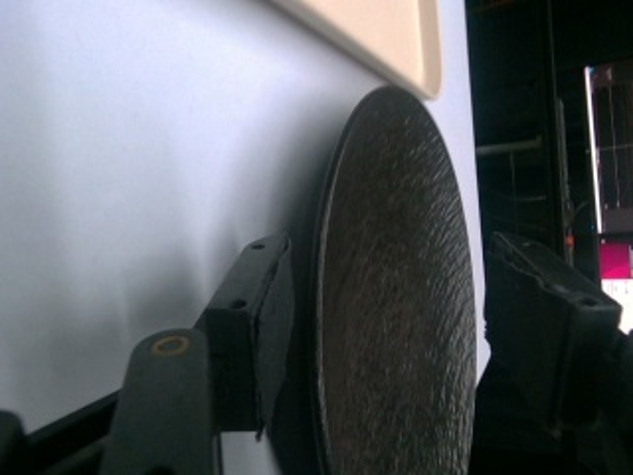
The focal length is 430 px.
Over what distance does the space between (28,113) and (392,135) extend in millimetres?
136

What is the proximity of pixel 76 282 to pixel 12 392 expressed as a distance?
21 mm

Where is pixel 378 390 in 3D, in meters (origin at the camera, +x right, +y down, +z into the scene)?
(0.025, 0.061, 0.169)

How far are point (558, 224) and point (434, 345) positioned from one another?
104.1 centimetres

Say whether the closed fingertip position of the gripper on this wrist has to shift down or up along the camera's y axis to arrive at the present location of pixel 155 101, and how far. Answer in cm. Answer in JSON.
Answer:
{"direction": "up", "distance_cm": 3.9}

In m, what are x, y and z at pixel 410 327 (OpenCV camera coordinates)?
(0.046, 0.044, 0.206)

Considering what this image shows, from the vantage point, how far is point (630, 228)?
1.409m

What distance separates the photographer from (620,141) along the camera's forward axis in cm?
139.8

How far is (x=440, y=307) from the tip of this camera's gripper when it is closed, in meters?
0.147

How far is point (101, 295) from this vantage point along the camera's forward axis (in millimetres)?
89

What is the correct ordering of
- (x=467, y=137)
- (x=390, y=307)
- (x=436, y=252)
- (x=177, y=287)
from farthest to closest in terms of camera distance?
(x=467, y=137)
(x=436, y=252)
(x=390, y=307)
(x=177, y=287)

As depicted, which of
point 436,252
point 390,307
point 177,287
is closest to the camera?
point 177,287

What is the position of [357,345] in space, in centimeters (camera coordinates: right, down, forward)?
(1.5, 3.9, 15.6)

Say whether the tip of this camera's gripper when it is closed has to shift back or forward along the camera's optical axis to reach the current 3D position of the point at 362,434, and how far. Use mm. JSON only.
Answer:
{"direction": "forward", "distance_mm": 42}

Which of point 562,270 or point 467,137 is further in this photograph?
point 467,137

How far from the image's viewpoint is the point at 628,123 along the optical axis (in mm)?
1384

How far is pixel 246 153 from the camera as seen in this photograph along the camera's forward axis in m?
0.128

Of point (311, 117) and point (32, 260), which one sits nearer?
point (32, 260)

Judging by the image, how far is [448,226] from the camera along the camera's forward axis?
10.01 inches

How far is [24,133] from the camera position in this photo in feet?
0.255

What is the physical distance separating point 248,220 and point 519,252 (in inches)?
2.97

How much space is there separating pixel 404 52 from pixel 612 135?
153.5 cm

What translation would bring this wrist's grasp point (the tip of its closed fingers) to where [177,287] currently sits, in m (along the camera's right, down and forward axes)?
(-0.051, 0.003, -0.006)

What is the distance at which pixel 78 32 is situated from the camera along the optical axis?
0.086 m

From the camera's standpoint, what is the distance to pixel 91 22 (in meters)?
0.088

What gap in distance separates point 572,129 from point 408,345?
1.601 m

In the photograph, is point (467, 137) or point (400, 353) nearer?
point (400, 353)
